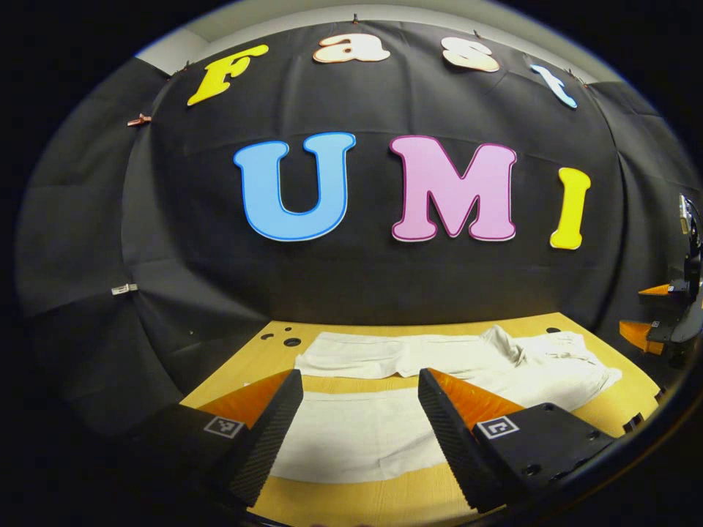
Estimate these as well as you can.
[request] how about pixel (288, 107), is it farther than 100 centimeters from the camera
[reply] no
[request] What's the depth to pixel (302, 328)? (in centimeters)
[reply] ~69.9 centimeters
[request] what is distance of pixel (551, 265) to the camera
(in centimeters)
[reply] ~51.7 centimeters
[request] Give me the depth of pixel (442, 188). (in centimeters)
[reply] ~49.4 centimeters
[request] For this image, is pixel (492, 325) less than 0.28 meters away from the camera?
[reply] no
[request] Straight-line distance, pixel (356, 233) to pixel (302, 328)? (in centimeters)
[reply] ~37.9 centimeters
